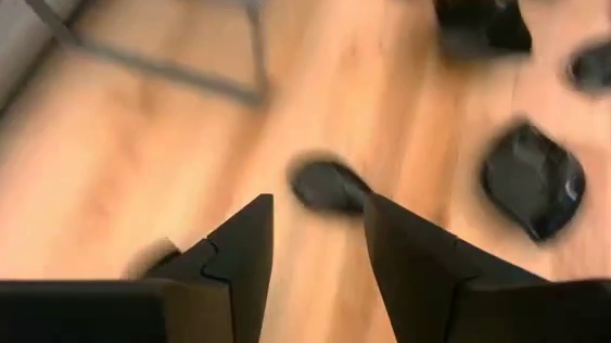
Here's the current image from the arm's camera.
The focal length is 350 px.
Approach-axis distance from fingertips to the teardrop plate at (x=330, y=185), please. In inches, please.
6.7
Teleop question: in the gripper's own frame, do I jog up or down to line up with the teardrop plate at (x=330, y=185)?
down
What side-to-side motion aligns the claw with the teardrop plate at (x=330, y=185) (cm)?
2.4 to the right
